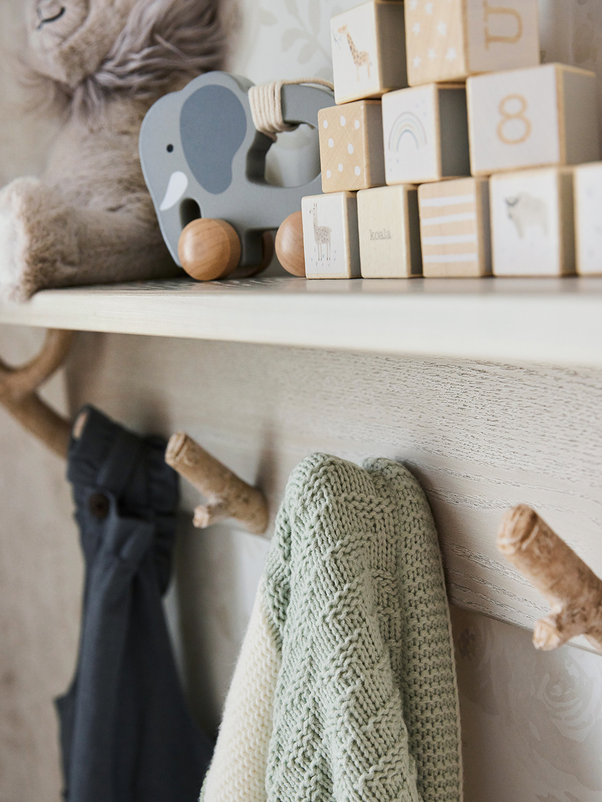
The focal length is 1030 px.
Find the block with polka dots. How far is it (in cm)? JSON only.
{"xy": [352, 146], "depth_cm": 48.5}
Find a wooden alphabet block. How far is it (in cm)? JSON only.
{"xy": [533, 222], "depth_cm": 41.6}
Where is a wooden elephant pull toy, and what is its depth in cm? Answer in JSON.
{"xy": [226, 172], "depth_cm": 60.0}
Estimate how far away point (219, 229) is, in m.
0.583
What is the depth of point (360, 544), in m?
0.526
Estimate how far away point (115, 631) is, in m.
0.768
